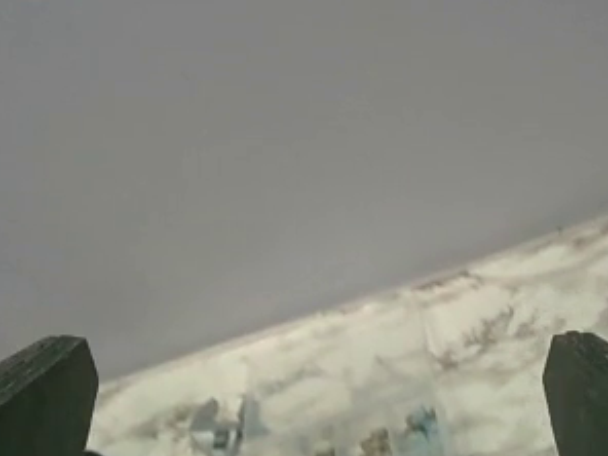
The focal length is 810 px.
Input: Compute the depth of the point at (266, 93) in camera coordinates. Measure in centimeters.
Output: 73.5 cm
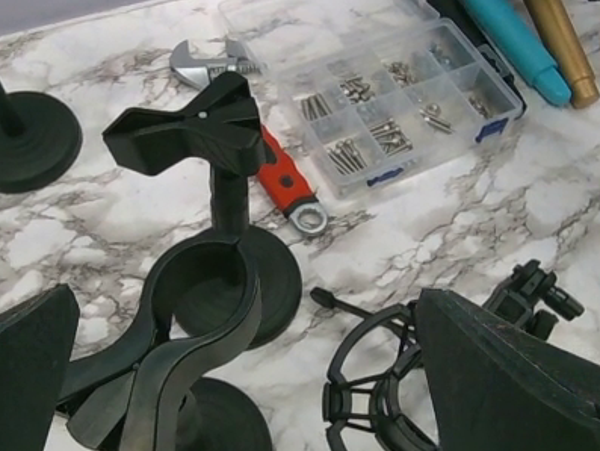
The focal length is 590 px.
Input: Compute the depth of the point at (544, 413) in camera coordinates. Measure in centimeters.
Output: 8.4 cm
